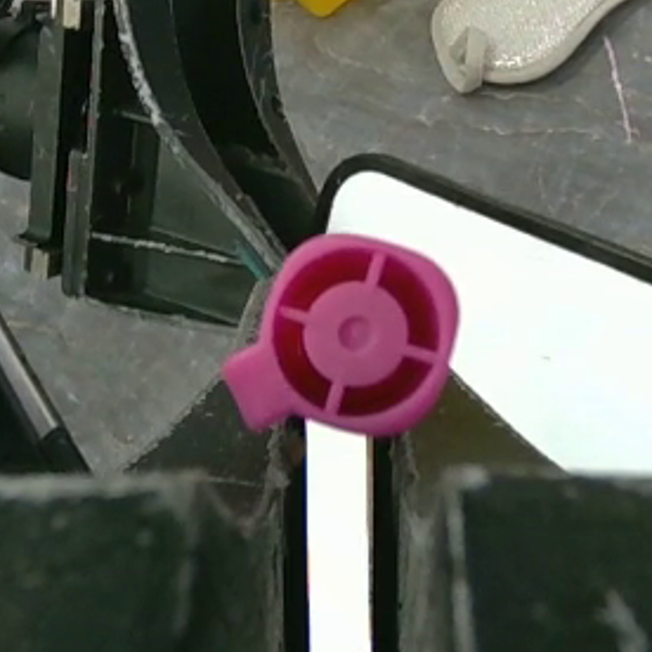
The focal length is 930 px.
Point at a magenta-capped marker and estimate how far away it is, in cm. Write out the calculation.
Position in the image: (350, 355)
Edge pixels: (260, 329), (454, 341)
Size in the image = sqrt((454 - 260)^2 + (341 - 329)^2) = 194 px
True size ≈ 1.7 cm
Distance = focal length * true size / size in the image = 930 * 1.7 / 194 = 8.1 cm
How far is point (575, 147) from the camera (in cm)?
44.1
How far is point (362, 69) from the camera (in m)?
0.525
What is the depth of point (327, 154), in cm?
50.1
